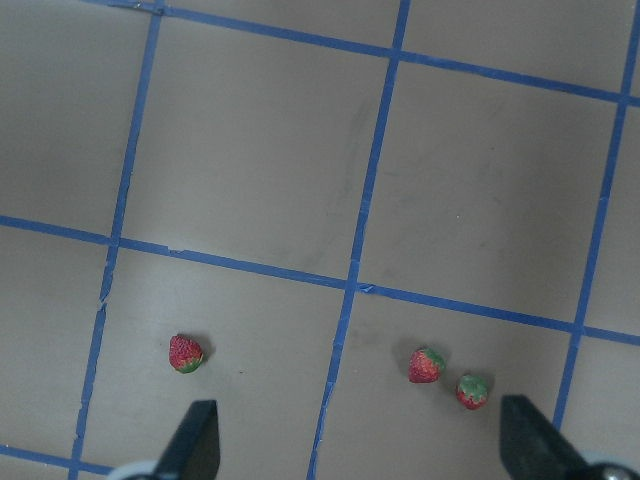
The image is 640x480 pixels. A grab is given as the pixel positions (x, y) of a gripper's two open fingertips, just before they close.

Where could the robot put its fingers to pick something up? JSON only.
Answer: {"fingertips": [[399, 381], [446, 347]]}

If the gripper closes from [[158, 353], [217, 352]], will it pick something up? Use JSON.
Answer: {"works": true}

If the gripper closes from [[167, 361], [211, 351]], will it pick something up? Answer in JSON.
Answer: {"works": true}

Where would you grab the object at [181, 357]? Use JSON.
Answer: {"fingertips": [[164, 356], [212, 346]]}

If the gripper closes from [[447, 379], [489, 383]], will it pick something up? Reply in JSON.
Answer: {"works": true}

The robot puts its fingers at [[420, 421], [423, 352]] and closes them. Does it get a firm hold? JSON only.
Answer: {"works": false, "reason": "misses"}

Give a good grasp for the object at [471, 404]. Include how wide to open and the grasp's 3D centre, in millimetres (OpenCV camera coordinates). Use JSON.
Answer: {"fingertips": [[448, 404], [487, 371]], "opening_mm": 52, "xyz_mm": [149, 148, 471]}

